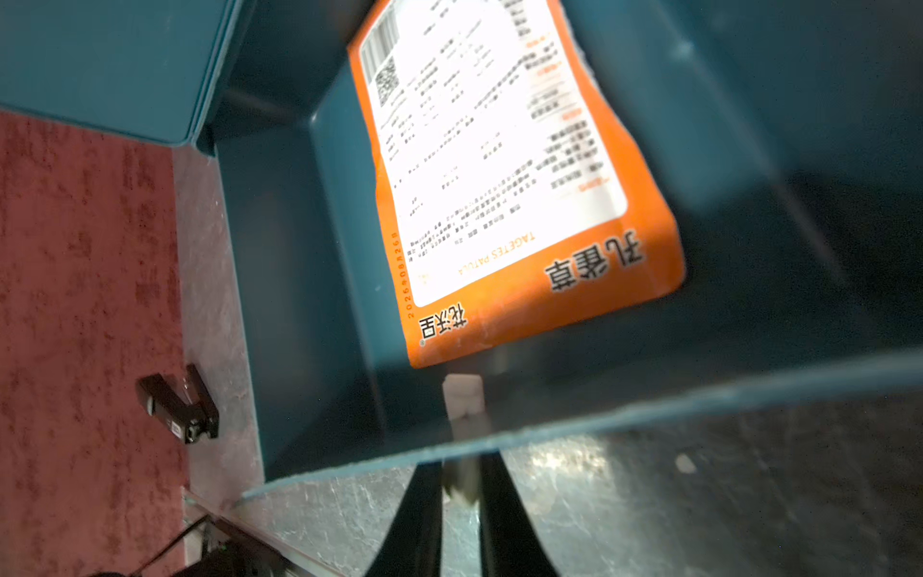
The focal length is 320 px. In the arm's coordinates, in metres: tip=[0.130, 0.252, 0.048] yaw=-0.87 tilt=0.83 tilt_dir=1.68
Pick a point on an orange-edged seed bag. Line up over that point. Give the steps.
Orange-edged seed bag: at (499, 175)
Where the gripper would land: (524, 423)
Error right in the image ~ -0.004 m
Error up in the image ~ 0.086 m
Image right, in the arm's axes = (cos(yaw), sin(yaw)) = (cos(-0.87), sin(-0.87)) = (0.645, -0.764)
Image up, in the arm's axes = (-sin(yaw), cos(yaw)) = (0.764, 0.645)
Move = error right * image right + error up * image up = -0.004 * (0.645, -0.764) + 0.086 * (0.764, 0.645) = (0.063, 0.059) m
New position = tip + move = (0.130, 0.252) + (0.063, 0.059) = (0.193, 0.311) m
Distance to move = sqrt(0.063**2 + 0.059**2) = 0.086 m
Lined up before moving (within 0.02 m)? 0.086 >= 0.02, so no
